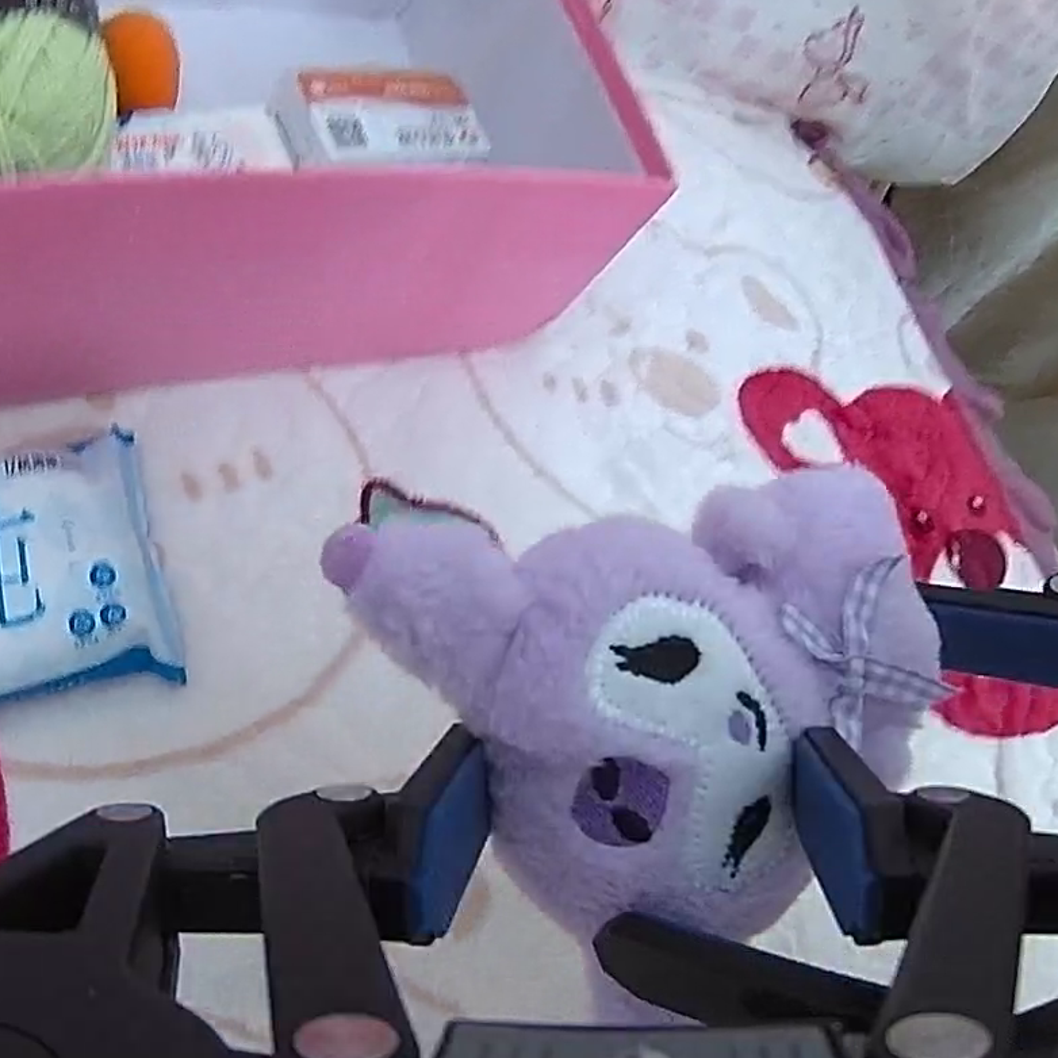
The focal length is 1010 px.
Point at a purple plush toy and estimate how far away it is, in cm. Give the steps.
Position in the image: (655, 694)
Edges: (613, 516), (689, 927)
Size in pixels = sqrt((689 - 613)**2 + (927 - 516)**2) = 418 px
Actual size ~ 6.5 cm
Distance from the camera = focal length * actual size / size in pixels = 1010 * 6.5 / 418 = 15.7 cm
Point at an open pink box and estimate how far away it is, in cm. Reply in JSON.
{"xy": [195, 288], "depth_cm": 27.6}
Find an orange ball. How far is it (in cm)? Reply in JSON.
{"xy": [144, 61], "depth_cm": 32.8}
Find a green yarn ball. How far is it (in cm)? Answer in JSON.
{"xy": [6, 99], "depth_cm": 25.0}
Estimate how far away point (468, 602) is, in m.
0.142
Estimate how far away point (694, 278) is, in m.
0.502
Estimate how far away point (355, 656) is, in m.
0.320
